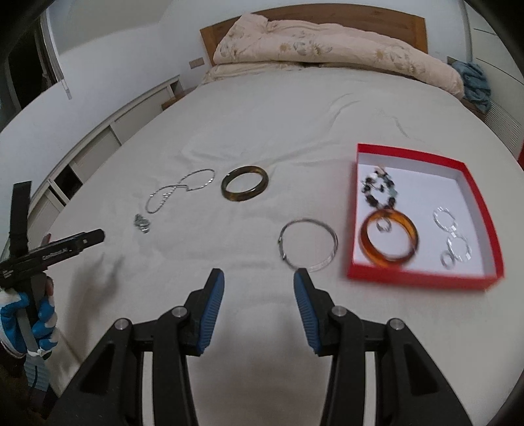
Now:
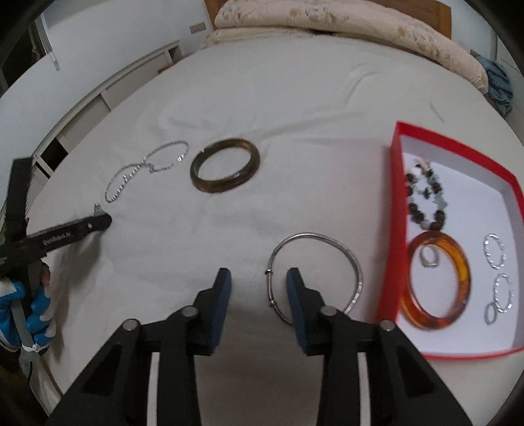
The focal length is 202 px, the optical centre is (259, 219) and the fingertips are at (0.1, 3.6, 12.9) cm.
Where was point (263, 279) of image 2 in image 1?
[277, 245]
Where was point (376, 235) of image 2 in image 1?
[346, 216]
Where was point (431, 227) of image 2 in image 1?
[384, 208]
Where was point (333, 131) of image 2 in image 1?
[317, 156]
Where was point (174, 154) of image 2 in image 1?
[204, 178]
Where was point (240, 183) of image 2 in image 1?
[257, 193]
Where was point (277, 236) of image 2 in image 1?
[284, 221]
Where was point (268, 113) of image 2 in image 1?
[272, 146]
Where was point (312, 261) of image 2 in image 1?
[306, 235]
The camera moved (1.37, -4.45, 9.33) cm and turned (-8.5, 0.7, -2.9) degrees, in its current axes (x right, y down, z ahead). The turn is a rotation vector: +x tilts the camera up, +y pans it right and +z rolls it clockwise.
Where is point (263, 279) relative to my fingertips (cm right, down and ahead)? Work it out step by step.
In image 1: (277, 245)
Lens distortion: small
Without the rotation = (277, 245) rotated by (8.5, -0.7, 2.9) degrees = (274, 216)
Shift in y = 216 − 279 = -63 px
Pixels from centre = 216 − 219 = -3 px
Depth = (focal length × move down − pixels from centre × move ahead) / shift = (202 × (-4.45) − (-3) × 9.33) / (-63) = (-898.9 − (-27.99)) / (-63) = -870.91 / (-63) = 13.8 cm
Right of the camera = (x − centre x) × depth / focal length = (263 − 259) × 13.8 / 202 = 0.3 cm
Down from the camera = (y − centre y) × depth / focal length = (279 − 219) × 13.8 / 202 = 4.1 cm
From the fingertips = (right, down, depth) − fingertips = (0.3, 4.1, 13.8) − (0.1, 3.6, 12.9) = (0.2, 0.5, 0.9) cm
Would the fingertips close on that exact spot? maybe
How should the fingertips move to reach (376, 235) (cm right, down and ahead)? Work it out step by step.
In image 1: (346, 216)
Lens distortion: large, but it has little effect on this depth
Without the rotation = (346, 216) rotated by (8.5, -0.7, 2.9) degrees = (345, 190)
Shift in y = 190 − 235 = -45 px
Pixels from centre = 190 − 219 = -29 px
Depth = (focal length × move down − pixels from centre × move ahead) / shift = (202 × (-4.45) − (-29) × 9.33) / (-45) = (-898.9 − (-270.57)) / (-45) = -628.33 / (-45) = 14.0 cm
Right of the camera ≈ 9.3 cm
Down from the camera ≈ 1.3 cm
From the fingertips = (right, down, depth) − fingertips = (9.3, 1.3, 14.0) − (0.1, 3.6, 12.9) = (9.2, -2.3, 1.1) cm
Would the fingertips close on that exact spot? no
